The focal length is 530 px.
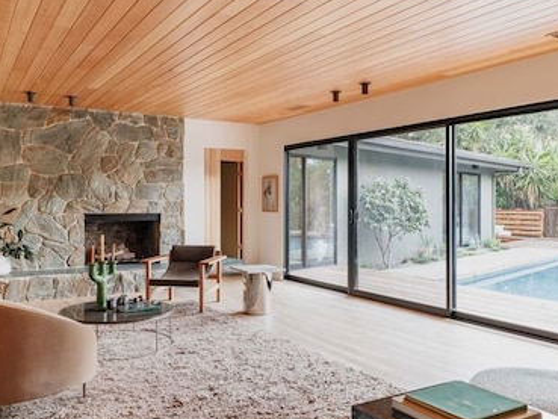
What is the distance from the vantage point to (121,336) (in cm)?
444

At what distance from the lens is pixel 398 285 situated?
5.98 metres

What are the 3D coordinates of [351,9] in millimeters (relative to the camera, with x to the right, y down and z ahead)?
(451, -1245, 3307)

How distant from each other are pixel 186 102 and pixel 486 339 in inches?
163

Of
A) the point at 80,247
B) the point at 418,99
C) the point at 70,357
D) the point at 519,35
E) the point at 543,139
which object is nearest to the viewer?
the point at 70,357

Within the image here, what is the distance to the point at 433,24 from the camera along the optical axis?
142 inches

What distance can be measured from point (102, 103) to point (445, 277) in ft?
14.5

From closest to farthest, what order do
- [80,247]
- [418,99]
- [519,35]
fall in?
1. [519,35]
2. [418,99]
3. [80,247]

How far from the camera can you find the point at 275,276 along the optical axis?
7.61m

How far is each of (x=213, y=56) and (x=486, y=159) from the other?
106 inches

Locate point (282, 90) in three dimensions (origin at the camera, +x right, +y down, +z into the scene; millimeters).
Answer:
(29, -1277, 5648)

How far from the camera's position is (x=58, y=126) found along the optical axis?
6610mm

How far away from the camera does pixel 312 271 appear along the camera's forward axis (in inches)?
289

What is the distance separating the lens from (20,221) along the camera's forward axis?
252 inches

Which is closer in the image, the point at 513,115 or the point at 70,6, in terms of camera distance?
the point at 70,6

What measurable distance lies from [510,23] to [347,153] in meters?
3.16

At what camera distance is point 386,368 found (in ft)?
12.1

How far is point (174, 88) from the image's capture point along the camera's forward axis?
5.55 metres

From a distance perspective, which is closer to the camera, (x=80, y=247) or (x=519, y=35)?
(x=519, y=35)

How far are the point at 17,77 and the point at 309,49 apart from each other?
288cm

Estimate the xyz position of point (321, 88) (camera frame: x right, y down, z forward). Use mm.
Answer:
(444, -1277, 5591)

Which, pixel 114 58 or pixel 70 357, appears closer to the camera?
pixel 70 357

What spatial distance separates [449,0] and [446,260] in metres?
2.84
